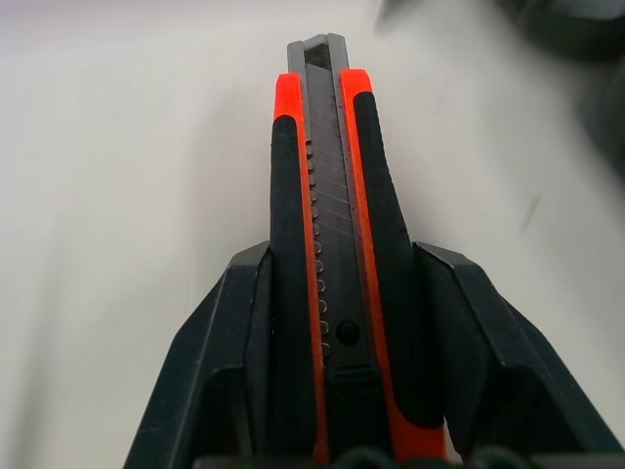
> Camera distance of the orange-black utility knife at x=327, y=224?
roughly 9.4 cm
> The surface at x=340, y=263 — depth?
roughly 8.9 cm
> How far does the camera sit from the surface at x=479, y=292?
roughly 6.7 cm
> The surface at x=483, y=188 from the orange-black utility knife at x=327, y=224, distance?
roughly 5.9 cm
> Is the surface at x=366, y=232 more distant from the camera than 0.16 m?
no
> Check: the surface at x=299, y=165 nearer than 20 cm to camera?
yes
